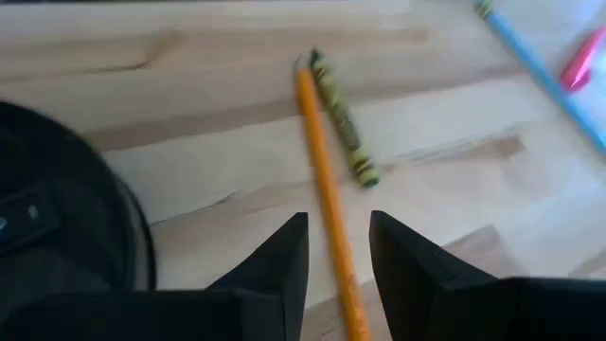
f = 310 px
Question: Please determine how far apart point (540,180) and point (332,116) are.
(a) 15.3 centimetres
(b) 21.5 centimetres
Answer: (a)

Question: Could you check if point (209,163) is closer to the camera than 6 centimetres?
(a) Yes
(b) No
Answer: (b)

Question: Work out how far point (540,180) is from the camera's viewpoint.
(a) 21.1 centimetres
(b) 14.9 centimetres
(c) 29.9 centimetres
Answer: (a)

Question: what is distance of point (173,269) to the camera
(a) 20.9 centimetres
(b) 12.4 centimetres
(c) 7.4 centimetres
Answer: (b)

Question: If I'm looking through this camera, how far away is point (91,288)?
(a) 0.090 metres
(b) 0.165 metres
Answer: (a)

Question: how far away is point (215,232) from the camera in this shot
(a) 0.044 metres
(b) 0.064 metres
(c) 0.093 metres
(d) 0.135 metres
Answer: (d)

